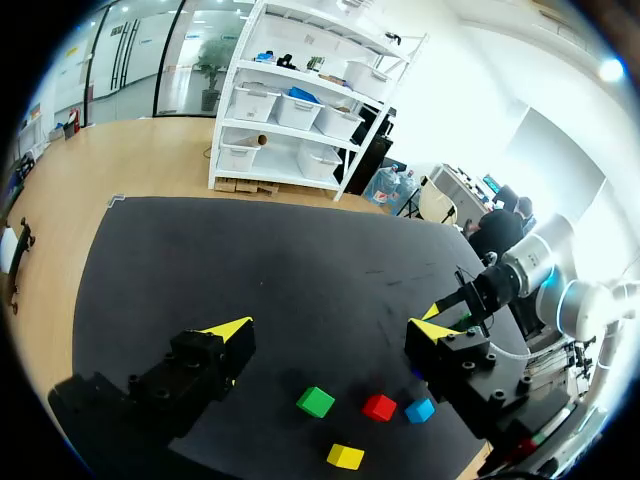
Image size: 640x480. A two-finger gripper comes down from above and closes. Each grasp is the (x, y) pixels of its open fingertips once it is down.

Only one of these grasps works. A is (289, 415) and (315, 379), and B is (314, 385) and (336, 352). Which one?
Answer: A

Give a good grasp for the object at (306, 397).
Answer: [[293, 389], [328, 413]]

